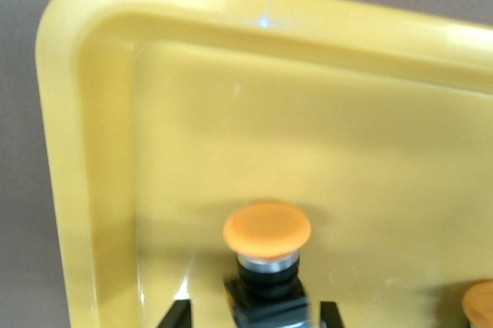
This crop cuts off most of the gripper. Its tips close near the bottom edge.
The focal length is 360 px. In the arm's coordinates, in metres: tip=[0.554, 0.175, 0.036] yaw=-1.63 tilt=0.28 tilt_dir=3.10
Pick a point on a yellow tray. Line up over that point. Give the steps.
Yellow tray: pixel (202, 97)
Going straight down, the gripper lands at: (259, 307)
Offset right in the image ~ -0.023 m
Offset up in the image ~ 0.096 m
Image right, in the arm's axes = (cos(yaw), sin(yaw)) = (cos(-1.63), sin(-1.63)) = (-0.059, -0.998)
Image up, in the arm's axes = (-sin(yaw), cos(yaw)) = (0.998, -0.059)
Move = offset right * image right + offset up * image up = -0.023 * (-0.059, -0.998) + 0.096 * (0.998, -0.059) = (0.097, 0.017) m
New position = tip + move = (0.554, 0.175) + (0.097, 0.017) = (0.651, 0.192) m
Distance to move = sqrt(0.097**2 + 0.017**2) = 0.098 m
Already lined up (within 0.02 m)? 0.098 >= 0.02, so no
